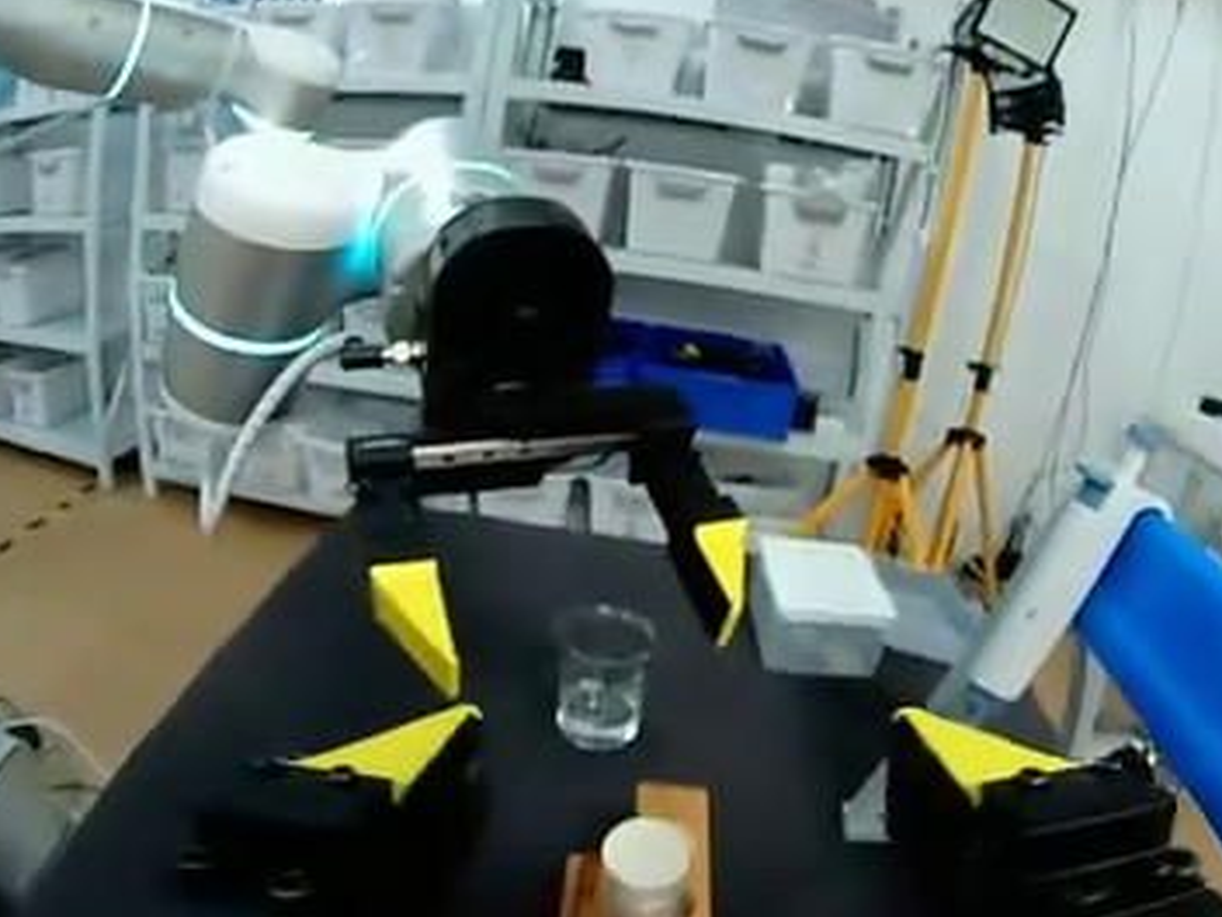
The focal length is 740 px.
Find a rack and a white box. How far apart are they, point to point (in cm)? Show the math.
Rack: at (64, 442), depth ≈ 200.7 cm
White box: at (682, 203), depth ≈ 176.6 cm
Difference across the image ≈ 241.1 cm
Depth difference = 200.7 − 176.6 = 24.1 cm
Straight-line distance = √(difference across the image² + depth difference²) = √(241.1² + 24.1²) = 242.3 cm
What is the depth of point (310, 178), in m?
0.324
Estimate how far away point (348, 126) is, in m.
2.064
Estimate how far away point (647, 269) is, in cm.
181.7
